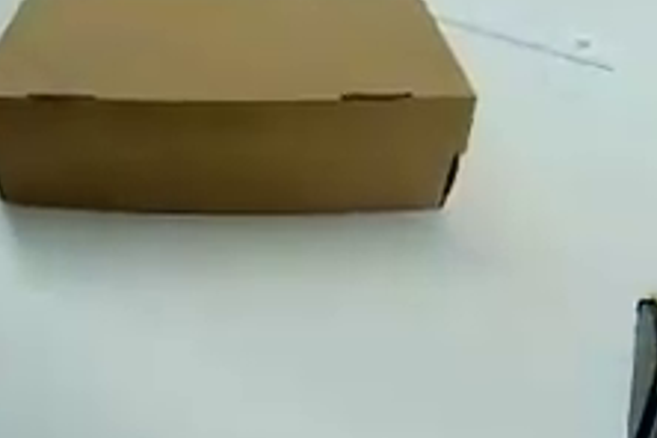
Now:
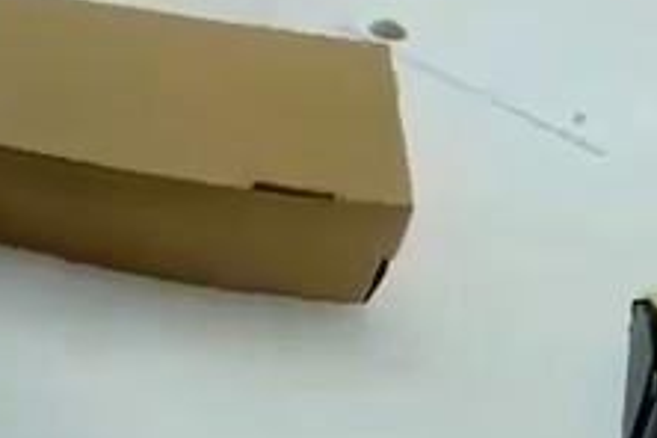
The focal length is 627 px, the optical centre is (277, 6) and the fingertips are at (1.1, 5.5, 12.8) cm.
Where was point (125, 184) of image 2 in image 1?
[222, 121]
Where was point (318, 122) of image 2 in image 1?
[374, 46]
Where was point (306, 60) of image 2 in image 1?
[349, 4]
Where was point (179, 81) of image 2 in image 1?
[247, 32]
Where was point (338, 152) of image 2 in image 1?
[399, 64]
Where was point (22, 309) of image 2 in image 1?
[120, 263]
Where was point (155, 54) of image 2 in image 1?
[219, 15]
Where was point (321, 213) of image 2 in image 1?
[400, 116]
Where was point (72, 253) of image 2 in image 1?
[165, 206]
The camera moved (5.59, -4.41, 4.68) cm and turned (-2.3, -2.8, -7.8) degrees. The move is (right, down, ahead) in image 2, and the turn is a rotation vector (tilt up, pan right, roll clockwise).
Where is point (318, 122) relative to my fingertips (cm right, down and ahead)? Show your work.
In image 1: (374, 46)
Lens distortion: small
Corrected for the turn = (374, 46) rotated by (2.3, 2.8, 7.8) degrees = (401, 36)
Shift in y = 36 - 122 = -86 px
Pixels from centre = 36 - 6 = 30 px
Depth = (focal length * move down - pixels from centre * move ahead) / shift = (627 * (-4.41) - 30 * 4.68) / (-86) = (-2765.07 - 140.4) / (-86) = -2905.47 / (-86) = 33.8 cm
Right of the camera = (x - centre x) * depth / focal length = (318 - 277) * 33.8 / 627 = 2.2 cm
Down from the camera = (y - centre y) * depth / focal length = (122 - 6) * 33.8 / 627 = 6.3 cm
Offset = (right, down, depth) - fingertips = (2.2, 6.3, 33.8) - (1.1, 5.5, 12.8) = (1.1, 0.8, 21.0) cm
Would the fingertips close on that exact spot? no
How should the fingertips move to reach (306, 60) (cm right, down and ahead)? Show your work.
In image 1: (349, 4)
Lens distortion: small
Corrected for the turn = (349, 4) rotated by (2.3, 2.8, 7.8) degrees = (382, -9)
Shift in x = 382 - 306 = 76 px
Pixels from centre = 382 - 277 = 105 px
Depth = (focal length * move right - pixels from centre * move ahead) / shift = (627 * 5.59 - 105 * 4.68) / 76 = (3504.93 - 491.4) / 76 = 3013.53 / 76 = 39.7 cm
Right of the camera = (x - centre x) * depth / focal length = (306 - 277) * 39.7 / 627 = 1.8 cm
Down from the camera = (y - centre y) * depth / focal length = (60 - 6) * 39.7 / 627 = 3.4 cm
Offset = (right, down, depth) - fingertips = (1.8, 3.4, 39.7) - (1.1, 5.5, 12.8) = (0.7, -2.1, 26.9) cm
Would the fingertips close on that exact spot? no
